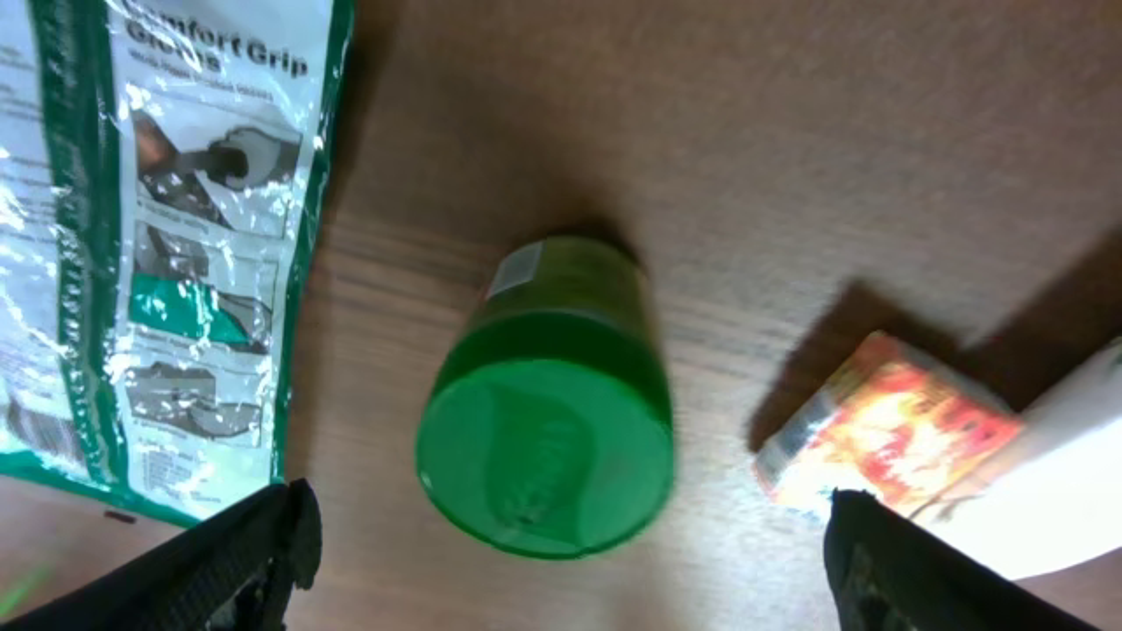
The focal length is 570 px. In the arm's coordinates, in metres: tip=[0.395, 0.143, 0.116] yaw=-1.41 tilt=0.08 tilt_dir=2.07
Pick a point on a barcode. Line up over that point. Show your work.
Barcode: pixel (516, 272)
Where the gripper would land: (569, 397)
Error right in the picture: about -0.020 m
Error up in the picture: about 0.009 m
Picture right, in the arm's axes = (cos(yaw), sin(yaw)) = (cos(-1.41), sin(-1.41)) = (0.160, -0.987)
Picture up, in the arm's axes = (-sin(yaw), cos(yaw)) = (0.987, 0.160)
Move = error right * picture right + error up * picture up = -0.020 * (0.160, -0.987) + 0.009 * (0.987, 0.160) = (0.006, 0.021) m
Target = tip + move = (0.395, 0.143) + (0.006, 0.021) = (0.401, 0.164) m
Distance to move = sqrt(0.006^2 + 0.021^2) = 0.022 m
Already lined up (within 0.02 m)? 0.022 >= 0.02, so no
